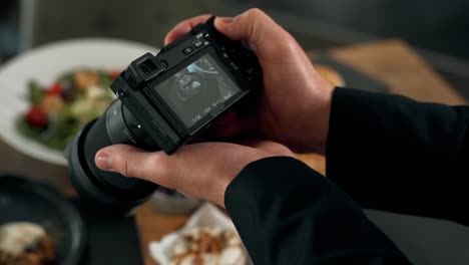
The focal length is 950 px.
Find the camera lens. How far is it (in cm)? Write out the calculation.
Position in the image: (103, 180)
Edge pixels: (108, 107), (110, 210)
Size in pixels = sqrt((110 - 108)^2 + (210 - 107)^2) = 103 px
True size: about 8.4 cm
Distance from the camera = focal length * true size / size in pixels = 950 * 8.4 / 103 = 77.5 cm
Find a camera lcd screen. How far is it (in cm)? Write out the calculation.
Position in the image: (197, 89)
Edge pixels: (167, 103), (227, 75)
Size in pixels = sqrt((227 - 167)^2 + (103 - 75)^2) = 66 px
True size: about 5.1 cm
Distance from the camera = focal length * true size / size in pixels = 950 * 5.1 / 66 = 73.4 cm
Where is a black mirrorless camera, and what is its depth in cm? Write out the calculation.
Position in the image: (162, 109)
Edge pixels: (76, 188), (239, 41)
Size in pixels = sqrt((239 - 76)^2 + (188 - 41)^2) = 219 px
True size: about 17.1 cm
Distance from the camera = focal length * true size / size in pixels = 950 * 17.1 / 219 = 74.2 cm
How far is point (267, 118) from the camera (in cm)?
87.6
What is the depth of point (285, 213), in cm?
67.3
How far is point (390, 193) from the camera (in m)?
0.803
